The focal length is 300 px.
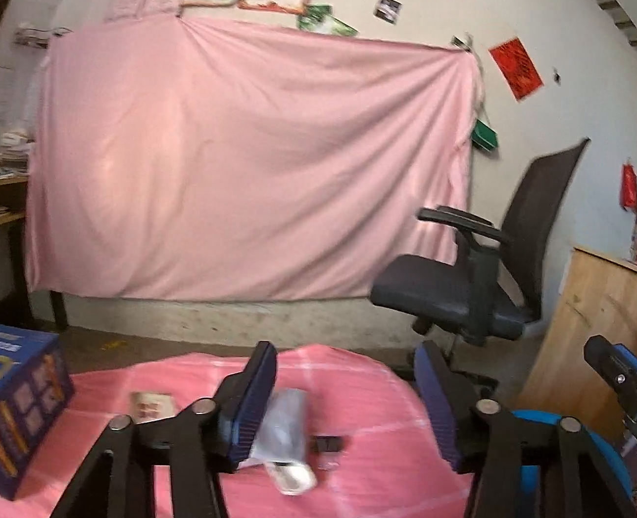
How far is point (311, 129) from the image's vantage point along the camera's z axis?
1.048m

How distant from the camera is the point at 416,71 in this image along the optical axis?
1.038 metres

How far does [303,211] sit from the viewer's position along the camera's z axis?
1118mm

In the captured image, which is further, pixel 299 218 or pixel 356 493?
pixel 299 218

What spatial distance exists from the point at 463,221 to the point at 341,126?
700 mm

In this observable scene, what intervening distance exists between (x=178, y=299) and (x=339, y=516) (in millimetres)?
1121

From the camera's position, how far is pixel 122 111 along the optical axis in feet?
2.873

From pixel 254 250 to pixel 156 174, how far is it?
1.590 feet

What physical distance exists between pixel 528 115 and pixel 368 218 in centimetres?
111.4

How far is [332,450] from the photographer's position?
225 millimetres

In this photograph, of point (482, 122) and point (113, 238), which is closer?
point (113, 238)

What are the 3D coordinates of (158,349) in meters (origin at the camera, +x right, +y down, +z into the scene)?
(-0.694, 0.375, 1.114)

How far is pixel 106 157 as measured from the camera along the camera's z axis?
2.956 feet

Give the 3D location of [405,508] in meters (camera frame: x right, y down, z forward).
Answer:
(0.062, 0.190, 0.163)

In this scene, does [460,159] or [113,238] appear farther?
[460,159]

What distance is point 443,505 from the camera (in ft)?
0.531

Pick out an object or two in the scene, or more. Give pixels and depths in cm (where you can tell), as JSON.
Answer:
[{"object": "pink checked cloth", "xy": [381, 504], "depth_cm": 16.9}, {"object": "crumpled grey wrapper", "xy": [283, 426], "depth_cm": 21.9}, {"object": "flat card", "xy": [153, 403], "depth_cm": 24.3}, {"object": "small white scrap", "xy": [295, 477], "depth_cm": 18.7}, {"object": "blue carton", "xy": [9, 411]}, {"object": "small dark clip", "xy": [330, 444], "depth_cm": 23.0}]

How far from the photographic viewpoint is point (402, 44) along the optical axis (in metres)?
1.000
